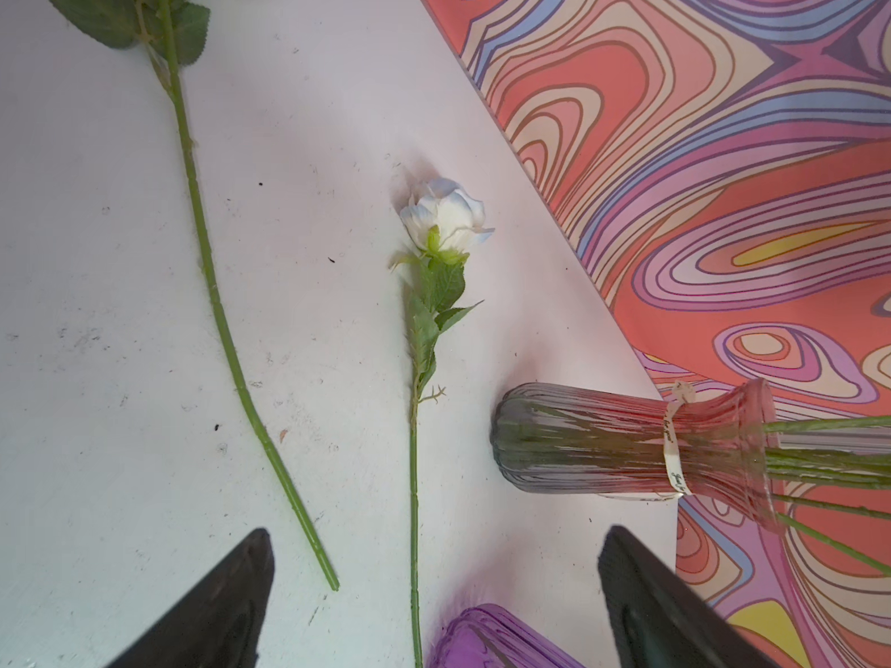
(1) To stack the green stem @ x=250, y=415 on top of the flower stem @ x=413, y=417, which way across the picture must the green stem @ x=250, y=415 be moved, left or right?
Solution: right
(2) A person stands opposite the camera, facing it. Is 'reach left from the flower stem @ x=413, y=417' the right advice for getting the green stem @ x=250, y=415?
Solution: no
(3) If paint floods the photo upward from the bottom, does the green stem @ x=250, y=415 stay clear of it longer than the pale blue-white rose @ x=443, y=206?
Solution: no
